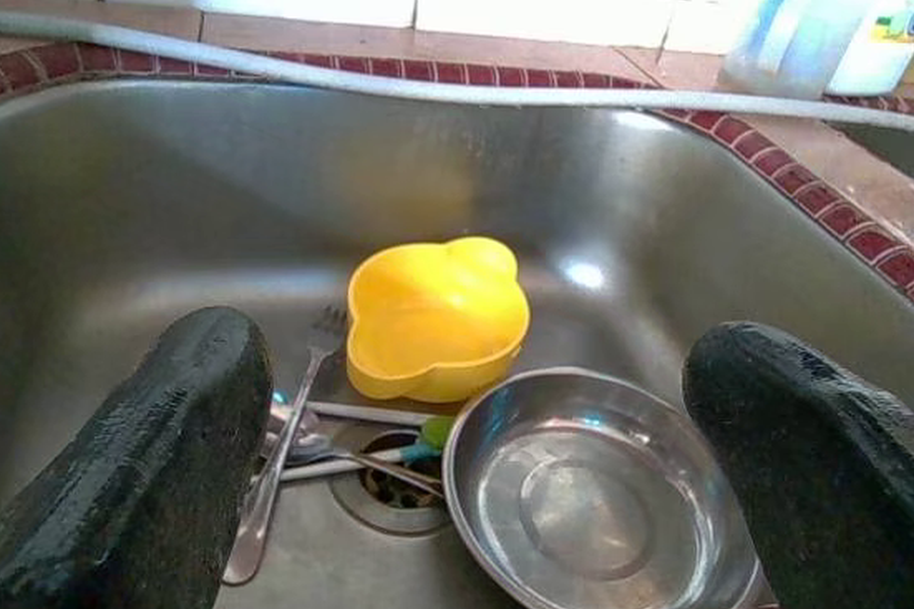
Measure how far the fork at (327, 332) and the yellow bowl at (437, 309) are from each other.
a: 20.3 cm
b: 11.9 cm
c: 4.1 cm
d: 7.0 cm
d
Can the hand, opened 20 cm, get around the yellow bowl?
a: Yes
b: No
a
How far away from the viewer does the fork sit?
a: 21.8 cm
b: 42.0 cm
b
